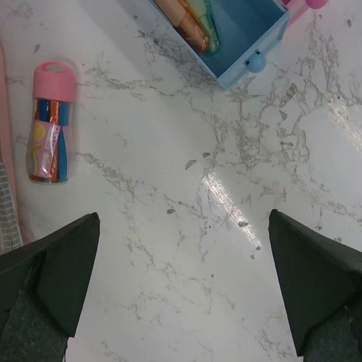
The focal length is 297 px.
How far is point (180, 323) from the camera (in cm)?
37.8
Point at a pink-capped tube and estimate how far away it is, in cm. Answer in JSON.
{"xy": [51, 122], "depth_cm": 32.1}
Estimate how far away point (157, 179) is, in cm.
34.9
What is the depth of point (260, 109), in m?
0.314
